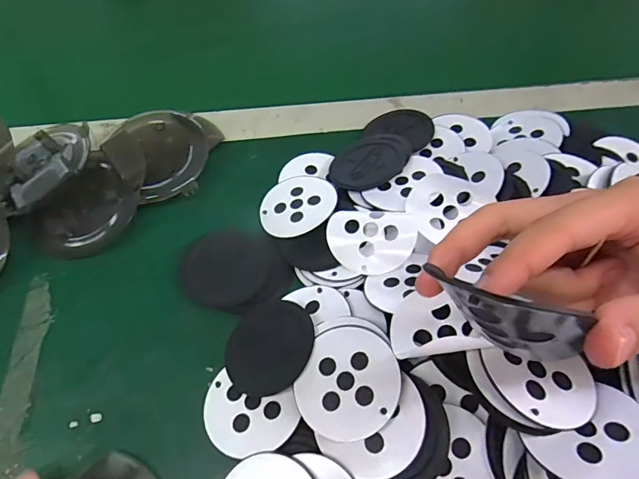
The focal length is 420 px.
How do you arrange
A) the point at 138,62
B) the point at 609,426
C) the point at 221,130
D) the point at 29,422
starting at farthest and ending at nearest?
the point at 138,62 > the point at 221,130 > the point at 29,422 > the point at 609,426

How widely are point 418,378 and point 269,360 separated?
3.59 inches

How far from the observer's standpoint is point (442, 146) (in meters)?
0.36

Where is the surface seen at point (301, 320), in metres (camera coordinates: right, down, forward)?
(-0.012, 0.052, 0.274)

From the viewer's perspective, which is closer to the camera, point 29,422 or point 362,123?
point 29,422

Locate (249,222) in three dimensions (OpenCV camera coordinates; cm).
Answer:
(-5.6, -1.3, 33.5)

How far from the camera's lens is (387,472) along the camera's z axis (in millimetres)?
222

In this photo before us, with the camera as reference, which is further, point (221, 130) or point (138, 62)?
point (138, 62)

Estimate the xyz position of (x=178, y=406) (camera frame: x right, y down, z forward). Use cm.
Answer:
(-8.8, 10.4, 26.5)

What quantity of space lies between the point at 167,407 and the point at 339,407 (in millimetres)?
110

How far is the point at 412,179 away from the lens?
0.32 m

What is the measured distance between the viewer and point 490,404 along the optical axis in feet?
0.71

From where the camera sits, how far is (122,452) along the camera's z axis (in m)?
0.25

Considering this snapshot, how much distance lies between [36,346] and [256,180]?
196 millimetres

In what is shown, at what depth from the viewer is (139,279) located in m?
0.31

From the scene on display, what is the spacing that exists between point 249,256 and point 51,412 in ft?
0.52

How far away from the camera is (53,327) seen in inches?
11.39

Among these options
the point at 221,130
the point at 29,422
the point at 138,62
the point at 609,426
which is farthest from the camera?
the point at 138,62

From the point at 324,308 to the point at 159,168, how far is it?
179 mm

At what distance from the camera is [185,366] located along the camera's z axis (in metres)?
0.28

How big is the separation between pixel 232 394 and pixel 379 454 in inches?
3.76

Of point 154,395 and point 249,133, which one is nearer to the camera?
point 154,395

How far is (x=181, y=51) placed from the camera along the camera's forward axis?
883mm
